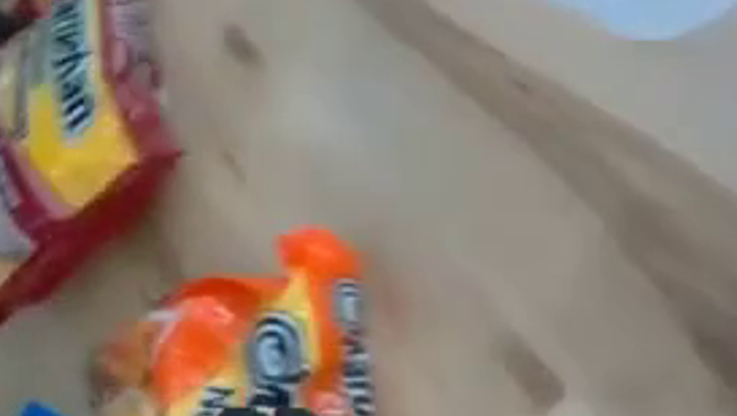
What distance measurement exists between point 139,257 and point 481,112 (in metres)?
0.131

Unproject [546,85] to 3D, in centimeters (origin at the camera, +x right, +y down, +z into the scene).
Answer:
(4.3, -3.0, 23.6)

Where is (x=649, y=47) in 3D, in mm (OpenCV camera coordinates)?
(63, -36, 225)

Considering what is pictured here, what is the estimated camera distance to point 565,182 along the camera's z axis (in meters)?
0.228

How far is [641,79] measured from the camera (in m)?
0.224

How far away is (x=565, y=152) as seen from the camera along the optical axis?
0.230 m

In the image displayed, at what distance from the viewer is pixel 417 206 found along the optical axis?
0.815 feet

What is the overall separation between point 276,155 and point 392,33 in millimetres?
50

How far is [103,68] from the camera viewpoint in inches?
11.48

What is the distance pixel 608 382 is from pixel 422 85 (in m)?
0.095

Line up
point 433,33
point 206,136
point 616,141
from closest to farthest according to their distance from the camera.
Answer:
point 616,141 < point 433,33 < point 206,136

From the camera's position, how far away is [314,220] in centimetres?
26.6

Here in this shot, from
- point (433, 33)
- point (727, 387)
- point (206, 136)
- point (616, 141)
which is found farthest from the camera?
point (206, 136)

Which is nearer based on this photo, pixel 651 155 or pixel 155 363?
pixel 651 155

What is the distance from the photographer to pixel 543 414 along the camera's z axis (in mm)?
217

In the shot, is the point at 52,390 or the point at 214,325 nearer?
the point at 214,325

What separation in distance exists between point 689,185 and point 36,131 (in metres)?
0.208

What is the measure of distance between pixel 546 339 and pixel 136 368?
4.74 inches

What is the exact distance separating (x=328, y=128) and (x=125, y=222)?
86 millimetres

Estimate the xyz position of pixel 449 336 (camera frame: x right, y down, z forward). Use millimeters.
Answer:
(20, 34, 234)

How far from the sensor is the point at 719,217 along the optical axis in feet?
0.684

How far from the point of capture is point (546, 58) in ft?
0.781

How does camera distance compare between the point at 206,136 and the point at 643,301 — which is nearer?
the point at 643,301
